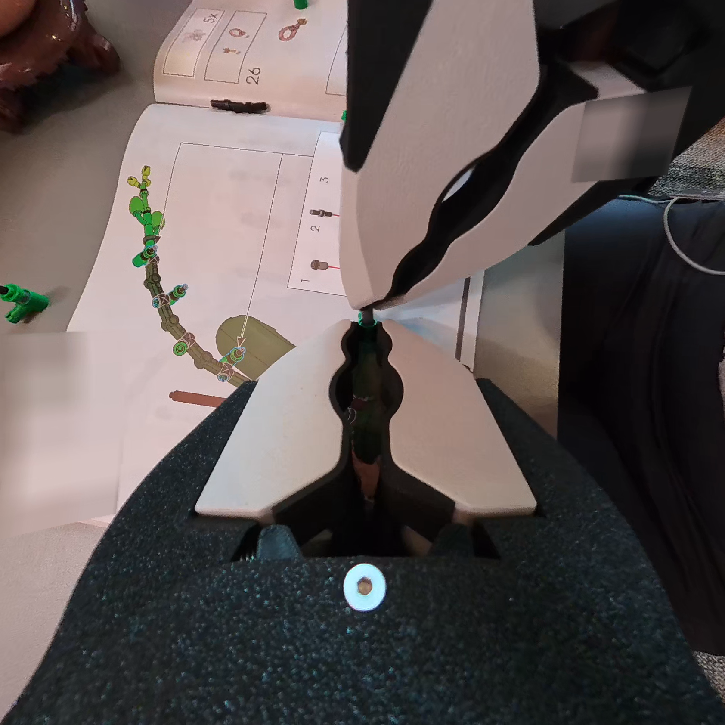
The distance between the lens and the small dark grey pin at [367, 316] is 135 mm.
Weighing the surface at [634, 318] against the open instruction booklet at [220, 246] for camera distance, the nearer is the open instruction booklet at [220, 246].
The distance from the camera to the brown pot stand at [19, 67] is 157 mm.
